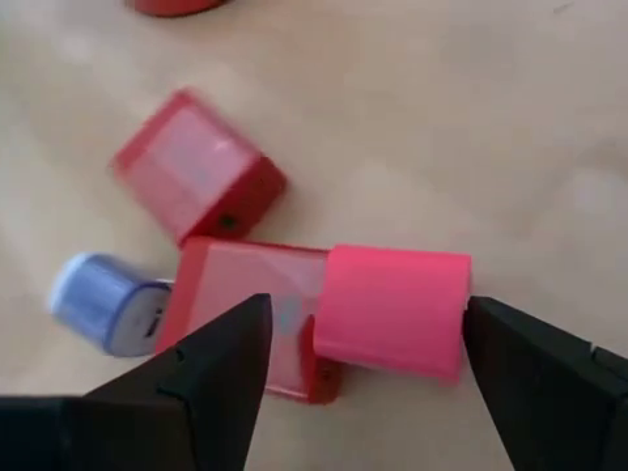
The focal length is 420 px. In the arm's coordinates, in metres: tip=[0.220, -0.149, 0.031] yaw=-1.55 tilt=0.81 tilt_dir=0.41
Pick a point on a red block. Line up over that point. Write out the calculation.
Red block: at (287, 291)
Spot straight below the gripper: (366, 309)
Gap right in the picture ≈ -0.024 m
Gap up in the picture ≈ 0.007 m
Picture right, in the arm's axes = (cos(yaw), sin(yaw)) = (cos(-1.55), sin(-1.55)) = (0.021, -1.000)
Picture up, in the arm's axes = (-sin(yaw), cos(yaw)) = (1.000, 0.021)
Move = gap right × picture right + gap up × picture up = -0.024 × (0.021, -1.000) + 0.007 × (1.000, 0.021) = (0.006, 0.024) m
Goal = tip + move = (0.220, -0.149) + (0.006, 0.024) = (0.226, -0.125) m
Distance to move = √(0.006² + 0.024²) = 0.025 m
Already lined up (within 0.02 m)? 0.025 ≥ 0.02, so no
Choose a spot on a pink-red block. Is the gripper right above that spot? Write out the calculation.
Pink-red block: at (391, 314)
Spot straight below the gripper: (366, 309)
Gap right in the picture ≈ 0.008 m
Gap up in the picture ≈ -0.002 m
Picture right, in the arm's axes = (cos(yaw), sin(yaw)) = (cos(-1.55), sin(-1.55)) = (0.021, -1.000)
Picture up, in the arm's axes = (-sin(yaw), cos(yaw)) = (1.000, 0.021)
Move = gap right × picture right + gap up × picture up = 0.008 × (0.021, -1.000) + (-0.002) × (1.000, 0.021) = (-0.002, -0.008) m
Goal = tip + move = (0.220, -0.149) + (-0.002, -0.008) = (0.218, -0.157) m
Distance to move = √((-0.002)² + (-0.008)²) = 0.008 m
Lined up (within 0.02 m)? 0.008 < 0.02, so yes
